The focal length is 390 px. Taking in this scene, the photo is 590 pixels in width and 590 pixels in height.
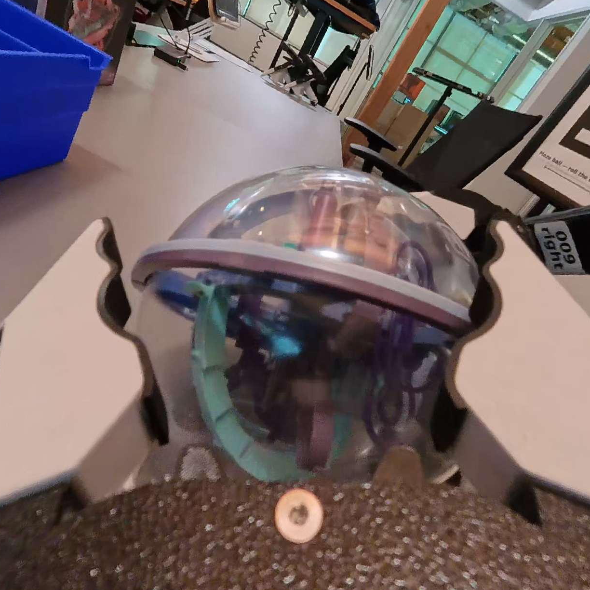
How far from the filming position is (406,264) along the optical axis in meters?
0.126

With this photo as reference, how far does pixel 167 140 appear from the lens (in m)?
0.510

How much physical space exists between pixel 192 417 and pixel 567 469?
154 millimetres

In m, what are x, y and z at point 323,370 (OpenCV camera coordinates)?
(0.010, 0.024, 0.136)

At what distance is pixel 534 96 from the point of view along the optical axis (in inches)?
139.05

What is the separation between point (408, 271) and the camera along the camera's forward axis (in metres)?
0.125

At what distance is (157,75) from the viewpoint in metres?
0.746

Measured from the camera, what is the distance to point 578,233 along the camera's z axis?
0.801 ft

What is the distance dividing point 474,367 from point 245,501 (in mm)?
48

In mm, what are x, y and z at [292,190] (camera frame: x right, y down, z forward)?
(-1, -41, 145)

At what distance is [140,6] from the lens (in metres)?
3.442

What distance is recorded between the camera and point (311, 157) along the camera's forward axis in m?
0.827

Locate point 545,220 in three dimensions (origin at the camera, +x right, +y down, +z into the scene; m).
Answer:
(0.178, -0.055, 0.266)

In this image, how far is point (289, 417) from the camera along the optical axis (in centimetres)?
14.4
